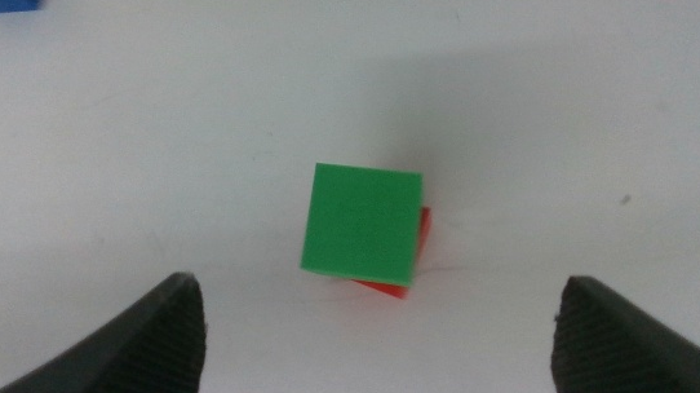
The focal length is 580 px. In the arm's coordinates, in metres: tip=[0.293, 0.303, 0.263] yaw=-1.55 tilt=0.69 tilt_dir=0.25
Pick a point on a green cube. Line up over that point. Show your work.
Green cube: pixel (364, 208)
Where the gripper would land: (435, 339)
Offset right in the image ≈ -0.024 m
Offset up in the image ≈ 0.056 m
Image right, in the arm's axes = (cos(yaw), sin(yaw)) = (cos(-1.55), sin(-1.55)) = (0.021, -1.000)
Image up, in the arm's axes = (-sin(yaw), cos(yaw)) = (1.000, 0.021)
Move = offset right * image right + offset up * image up = -0.024 * (0.021, -1.000) + 0.056 * (1.000, 0.021) = (0.055, 0.025) m
Goal = tip + move = (0.293, 0.303) + (0.055, 0.025) = (0.348, 0.328) m
Length of the move = sqrt(0.055^2 + 0.025^2) = 0.060 m
Lined up before moving (within 0.02 m)? 0.060 >= 0.02, so no
